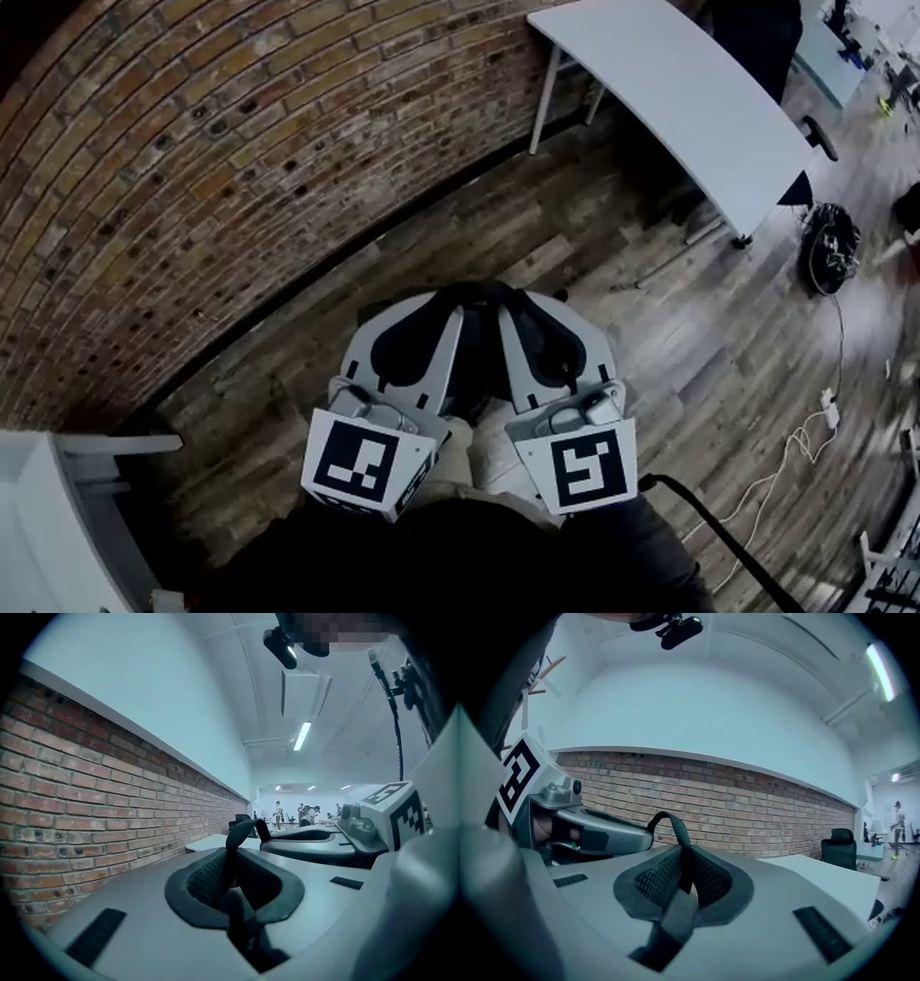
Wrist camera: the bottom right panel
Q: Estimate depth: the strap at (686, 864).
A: 102 mm.
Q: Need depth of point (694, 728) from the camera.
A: 670 mm.
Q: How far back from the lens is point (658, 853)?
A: 87 mm.
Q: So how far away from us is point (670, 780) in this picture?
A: 763 mm.
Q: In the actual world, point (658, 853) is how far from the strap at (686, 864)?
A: 36 mm.
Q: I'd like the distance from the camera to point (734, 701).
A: 730 mm.
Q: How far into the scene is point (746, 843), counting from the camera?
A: 710 mm.
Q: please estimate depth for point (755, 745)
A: 679 mm.
